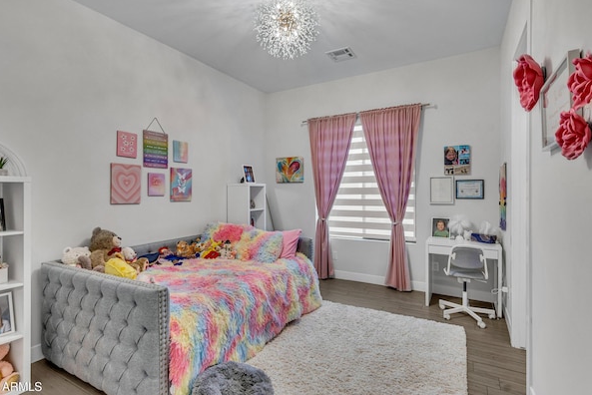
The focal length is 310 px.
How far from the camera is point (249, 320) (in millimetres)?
2377

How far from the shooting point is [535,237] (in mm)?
1822

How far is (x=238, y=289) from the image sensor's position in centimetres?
238

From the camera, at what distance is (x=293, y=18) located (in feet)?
8.26

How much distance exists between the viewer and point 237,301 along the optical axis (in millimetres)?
2289

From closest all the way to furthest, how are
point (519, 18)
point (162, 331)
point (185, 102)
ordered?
point (162, 331)
point (519, 18)
point (185, 102)

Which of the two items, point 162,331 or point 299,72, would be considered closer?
point 162,331

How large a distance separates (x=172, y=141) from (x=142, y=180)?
571 mm

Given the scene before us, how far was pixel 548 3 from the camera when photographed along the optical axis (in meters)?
1.57

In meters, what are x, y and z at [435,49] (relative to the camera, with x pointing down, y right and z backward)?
(-1.69, 1.58, -3.57)

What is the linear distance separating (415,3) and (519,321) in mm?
2784

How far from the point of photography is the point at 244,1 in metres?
2.64

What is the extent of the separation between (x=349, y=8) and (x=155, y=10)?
5.66 feet

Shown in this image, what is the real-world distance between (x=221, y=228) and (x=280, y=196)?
1.48m

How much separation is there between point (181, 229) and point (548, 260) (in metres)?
3.27

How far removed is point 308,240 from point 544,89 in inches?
95.1

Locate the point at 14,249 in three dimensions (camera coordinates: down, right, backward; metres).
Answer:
(0.35, -1.90, -2.09)

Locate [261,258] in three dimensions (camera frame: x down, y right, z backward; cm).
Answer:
(63, -36, -322)

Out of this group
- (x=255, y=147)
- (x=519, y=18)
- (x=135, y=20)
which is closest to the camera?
(x=519, y=18)

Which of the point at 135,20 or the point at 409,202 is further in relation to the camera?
the point at 409,202

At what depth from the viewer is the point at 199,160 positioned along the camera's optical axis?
383 cm

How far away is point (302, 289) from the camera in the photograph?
3.11 m
